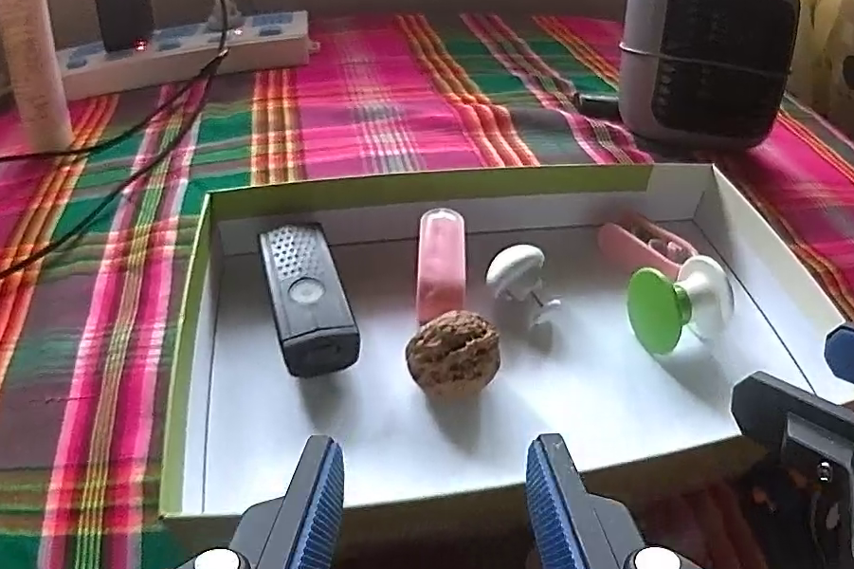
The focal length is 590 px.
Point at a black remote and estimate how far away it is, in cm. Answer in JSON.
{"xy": [316, 327], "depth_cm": 19.0}
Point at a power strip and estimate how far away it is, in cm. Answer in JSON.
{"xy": [273, 40], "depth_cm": 39.7}
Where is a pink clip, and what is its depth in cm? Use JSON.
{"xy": [631, 242], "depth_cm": 24.3}
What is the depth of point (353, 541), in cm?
14.6
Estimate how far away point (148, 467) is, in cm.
17.3
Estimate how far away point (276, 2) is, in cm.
51.9
